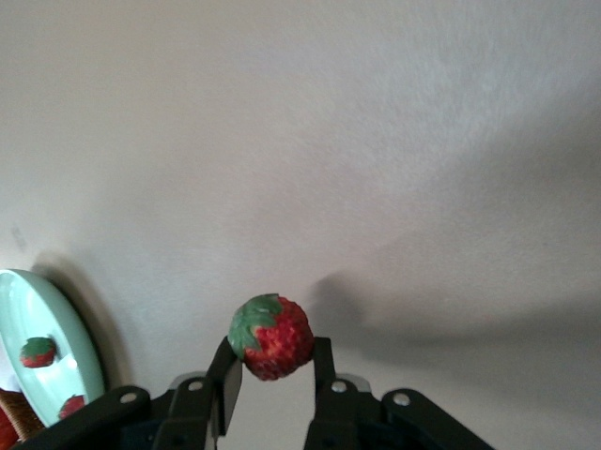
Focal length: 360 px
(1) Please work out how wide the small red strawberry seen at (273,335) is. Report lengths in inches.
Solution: About 1.3 in
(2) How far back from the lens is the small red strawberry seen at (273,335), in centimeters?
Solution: About 14.2 cm
